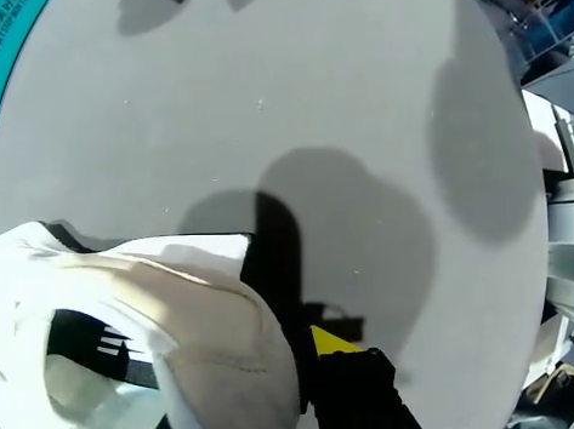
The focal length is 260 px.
Estimate the camera's range to the spot at pixel (x=409, y=349). (Unit: inches)
5.7 inches
How far apart, point to point, are the spot at pixel (x=100, y=139) and the spot at pixel (x=295, y=52)? (Unit: inches)
6.0 inches
Please report the distance between the lens and the spot at pixel (x=273, y=127). (Unit: inches)
5.8 inches
the depth at the spot at pixel (x=295, y=52)? (Unit: inches)
5.9 inches
depth from camera for the spot at pixel (x=208, y=61)
(Unit: inches)
5.9 inches
Tell me how far into the scene the spot at pixel (x=100, y=139) sits, measured from the camera. (Unit: inches)
5.8 inches
